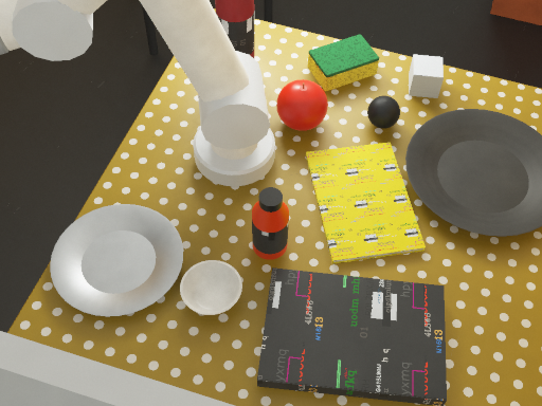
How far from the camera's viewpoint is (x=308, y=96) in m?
1.073

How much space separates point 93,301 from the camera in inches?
36.98

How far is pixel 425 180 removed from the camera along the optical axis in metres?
1.058

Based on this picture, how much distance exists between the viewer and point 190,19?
2.730 feet

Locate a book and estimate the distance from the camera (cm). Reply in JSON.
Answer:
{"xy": [355, 337], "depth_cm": 90.2}

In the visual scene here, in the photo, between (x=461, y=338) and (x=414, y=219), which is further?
(x=414, y=219)

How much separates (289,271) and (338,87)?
37.0 centimetres

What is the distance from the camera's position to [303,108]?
3.516 ft

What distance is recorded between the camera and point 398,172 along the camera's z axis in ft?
3.510

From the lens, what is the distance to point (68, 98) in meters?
2.260

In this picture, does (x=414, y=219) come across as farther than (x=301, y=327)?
Yes

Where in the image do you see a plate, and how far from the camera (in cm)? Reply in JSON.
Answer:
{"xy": [116, 260], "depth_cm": 98.3}

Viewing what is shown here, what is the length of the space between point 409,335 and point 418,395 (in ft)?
0.258

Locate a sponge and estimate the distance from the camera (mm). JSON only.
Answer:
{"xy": [343, 62], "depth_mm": 1163}

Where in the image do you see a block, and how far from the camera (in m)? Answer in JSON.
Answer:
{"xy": [426, 76], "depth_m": 1.135}

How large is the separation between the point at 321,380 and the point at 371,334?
0.088m

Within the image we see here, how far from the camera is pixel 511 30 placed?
248.2cm

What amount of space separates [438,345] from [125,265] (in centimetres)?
42.5

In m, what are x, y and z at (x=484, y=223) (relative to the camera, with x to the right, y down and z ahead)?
(0.304, 0.029, 1.014)

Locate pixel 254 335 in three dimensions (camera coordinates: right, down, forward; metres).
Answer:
(-0.021, 0.170, 0.926)
